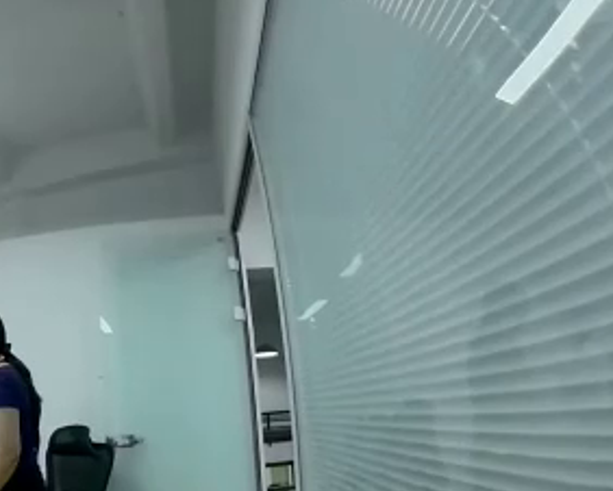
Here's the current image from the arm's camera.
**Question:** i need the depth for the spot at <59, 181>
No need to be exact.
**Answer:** approx. 236 cm

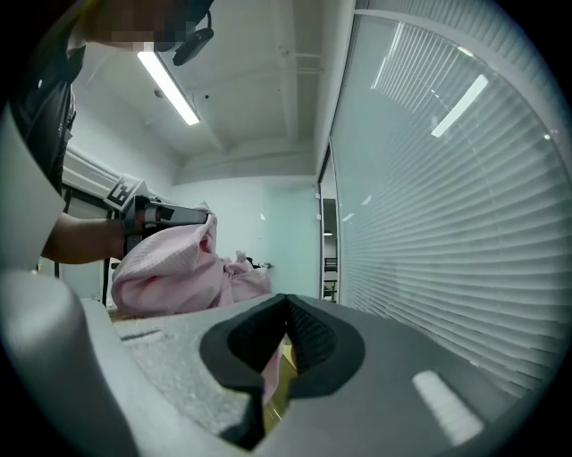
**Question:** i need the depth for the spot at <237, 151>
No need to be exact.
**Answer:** approx. 271 cm

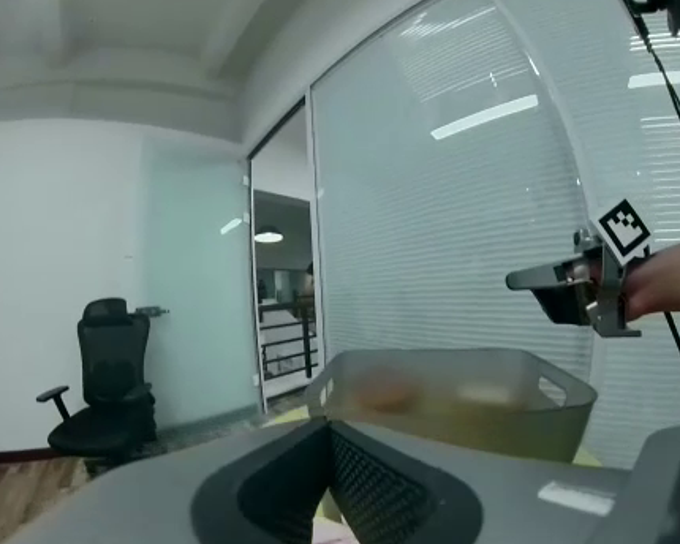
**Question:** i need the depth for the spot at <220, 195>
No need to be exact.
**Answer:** approx. 190 cm

